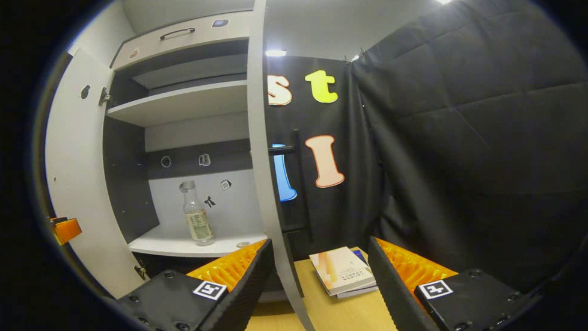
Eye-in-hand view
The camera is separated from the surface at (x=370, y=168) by 1.014 m.
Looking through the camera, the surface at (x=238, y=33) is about 0.361 m away.
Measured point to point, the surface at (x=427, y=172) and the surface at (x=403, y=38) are 0.779 m apart.
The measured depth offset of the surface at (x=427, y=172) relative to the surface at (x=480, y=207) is 0.260 m.
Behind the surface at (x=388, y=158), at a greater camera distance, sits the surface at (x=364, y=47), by 0.188 m.
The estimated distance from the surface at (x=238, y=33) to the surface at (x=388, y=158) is 0.925 m.
